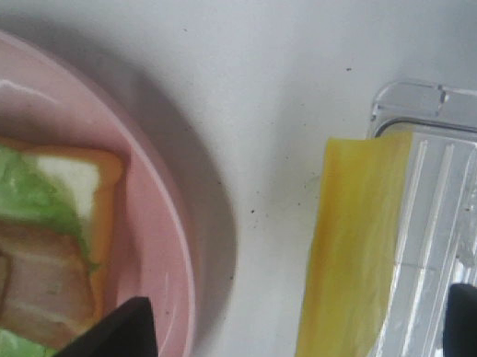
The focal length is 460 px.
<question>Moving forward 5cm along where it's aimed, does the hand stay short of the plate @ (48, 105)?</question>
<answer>Yes</answer>
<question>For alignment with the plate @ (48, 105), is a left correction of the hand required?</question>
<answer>Yes</answer>
